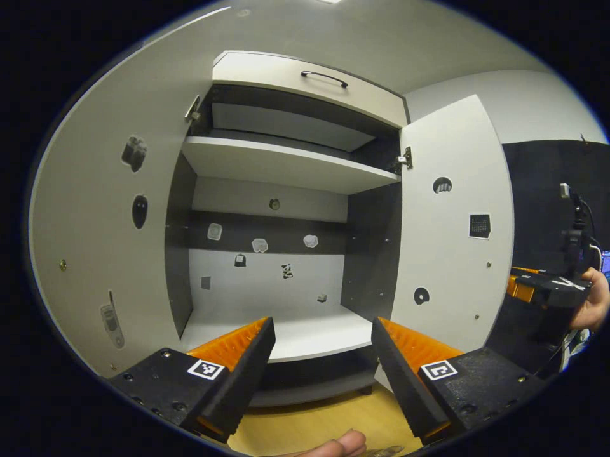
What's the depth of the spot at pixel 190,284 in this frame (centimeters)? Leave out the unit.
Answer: 49
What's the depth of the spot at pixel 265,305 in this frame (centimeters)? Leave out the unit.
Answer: 57
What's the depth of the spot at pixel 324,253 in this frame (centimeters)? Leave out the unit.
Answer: 63
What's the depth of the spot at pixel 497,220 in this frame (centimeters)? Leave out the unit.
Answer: 21
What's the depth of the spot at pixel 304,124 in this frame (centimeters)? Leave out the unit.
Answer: 49
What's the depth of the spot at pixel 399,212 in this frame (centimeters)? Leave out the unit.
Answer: 43
